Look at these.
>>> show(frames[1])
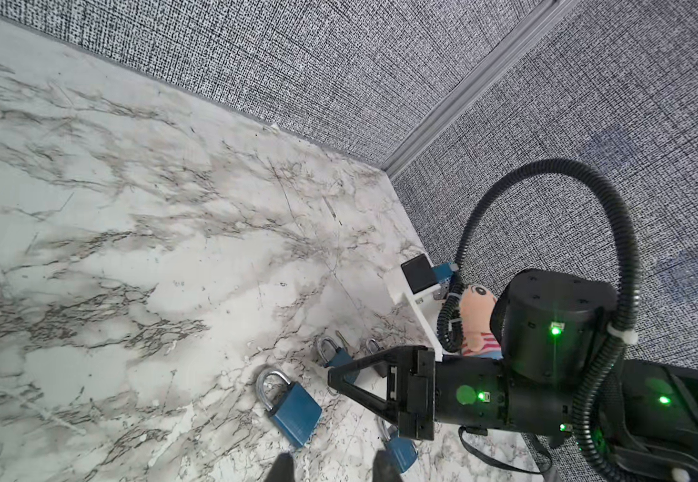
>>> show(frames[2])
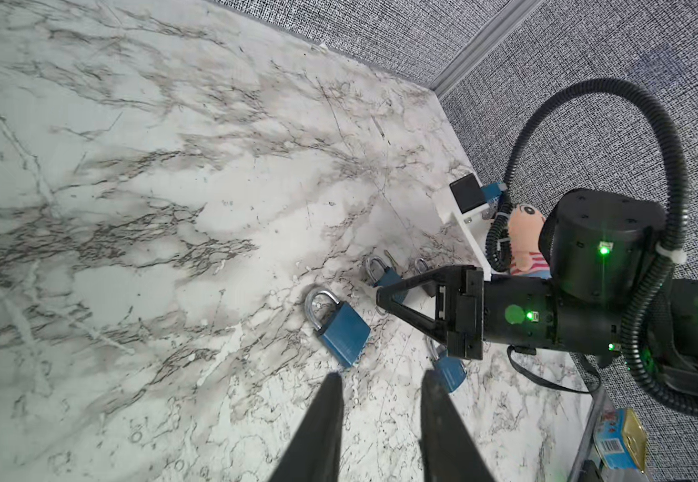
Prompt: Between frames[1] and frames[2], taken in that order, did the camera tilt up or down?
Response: down

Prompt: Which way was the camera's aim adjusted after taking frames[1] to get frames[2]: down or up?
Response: down

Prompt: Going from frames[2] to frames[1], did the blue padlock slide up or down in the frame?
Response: down

